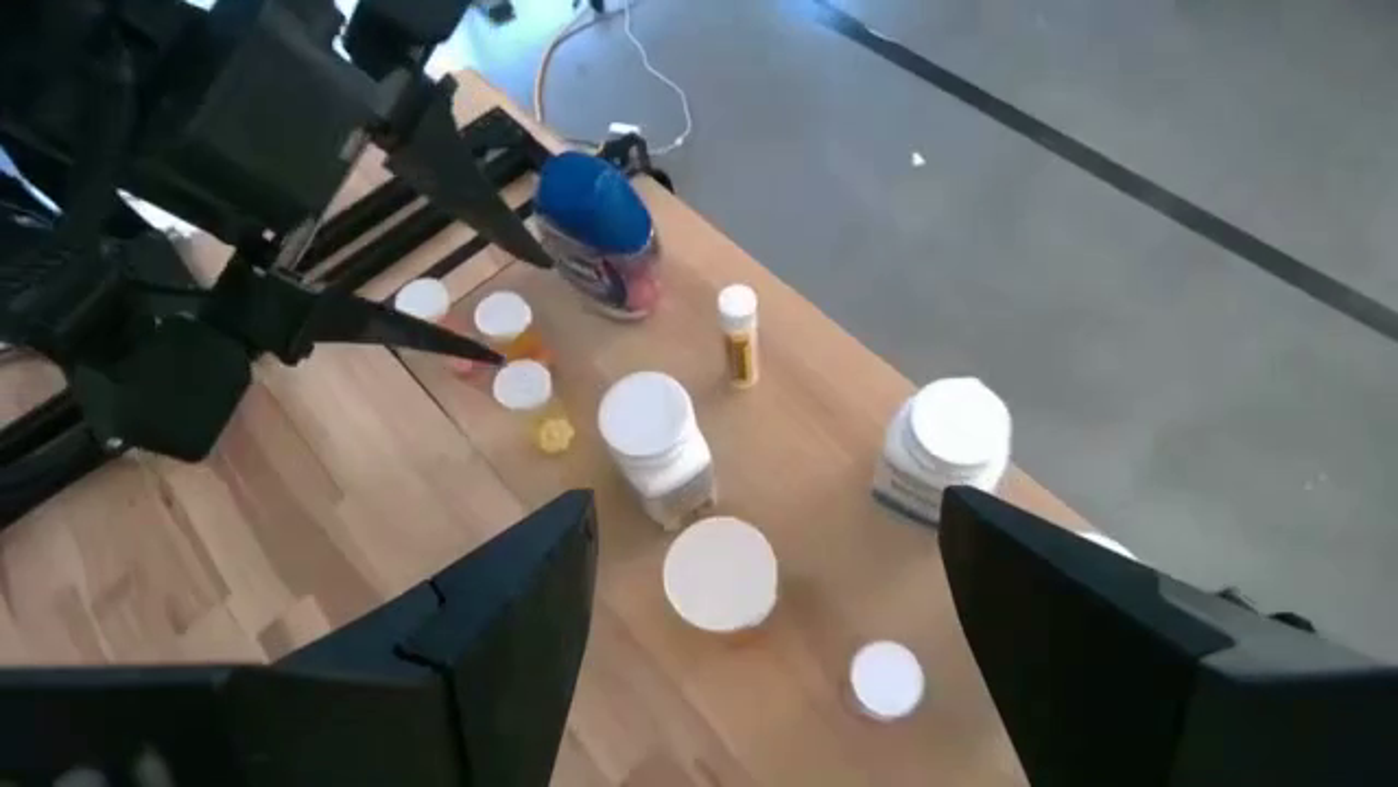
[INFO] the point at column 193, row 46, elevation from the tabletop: 369mm
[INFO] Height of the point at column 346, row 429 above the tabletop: 0mm
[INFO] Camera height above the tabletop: 492mm
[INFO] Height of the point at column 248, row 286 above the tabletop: 316mm
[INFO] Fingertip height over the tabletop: 387mm
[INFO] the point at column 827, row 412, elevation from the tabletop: 152mm
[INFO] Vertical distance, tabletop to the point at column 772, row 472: 150mm
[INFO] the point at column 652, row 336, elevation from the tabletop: 151mm
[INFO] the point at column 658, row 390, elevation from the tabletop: 234mm
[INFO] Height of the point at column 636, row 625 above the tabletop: 148mm
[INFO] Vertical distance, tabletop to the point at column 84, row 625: 0mm
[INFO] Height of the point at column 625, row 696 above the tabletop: 147mm
